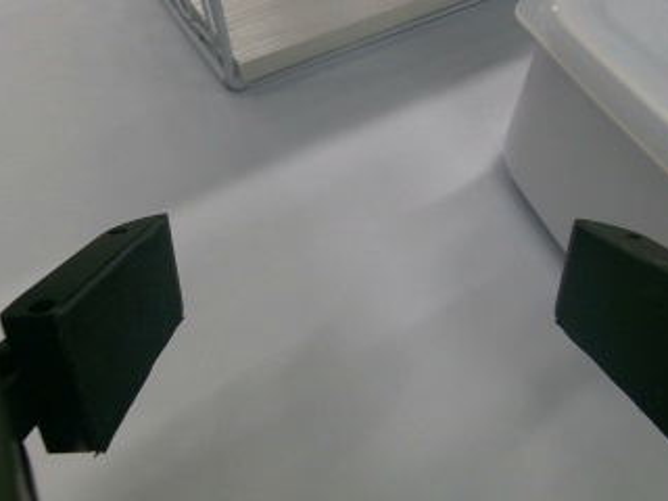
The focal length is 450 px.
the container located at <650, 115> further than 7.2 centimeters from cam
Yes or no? yes
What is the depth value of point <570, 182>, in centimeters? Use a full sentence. Point <570, 182> has a depth from the camera of 14.3 centimeters.
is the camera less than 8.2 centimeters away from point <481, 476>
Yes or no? no
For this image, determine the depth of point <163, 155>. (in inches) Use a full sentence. The distance from the camera to point <163, 155> is 7.2 inches.
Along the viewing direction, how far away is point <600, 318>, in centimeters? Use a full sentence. In this image, the depth of point <600, 318> is roughly 8.8 centimeters.
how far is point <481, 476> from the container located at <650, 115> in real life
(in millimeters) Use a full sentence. Point <481, 476> lies at a distance from the container located at <650, 115> of about 100 millimeters.
